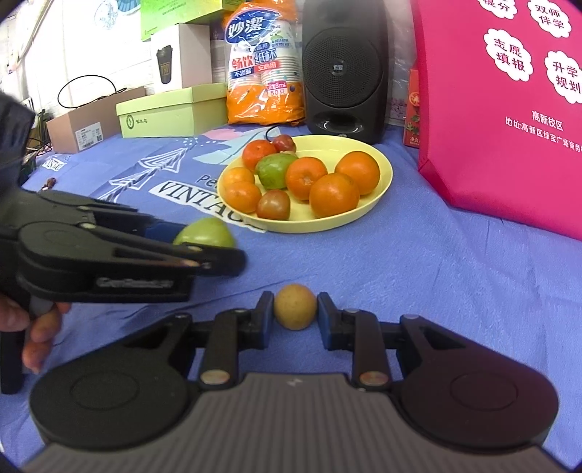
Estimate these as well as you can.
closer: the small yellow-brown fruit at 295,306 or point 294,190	The small yellow-brown fruit at 295,306.
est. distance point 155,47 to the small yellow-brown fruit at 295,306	61.8cm.
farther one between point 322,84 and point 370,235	Point 322,84.
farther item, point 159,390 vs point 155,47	Point 155,47.
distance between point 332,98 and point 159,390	39.1cm.
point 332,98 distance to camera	35.3cm.
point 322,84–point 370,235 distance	25.6cm.
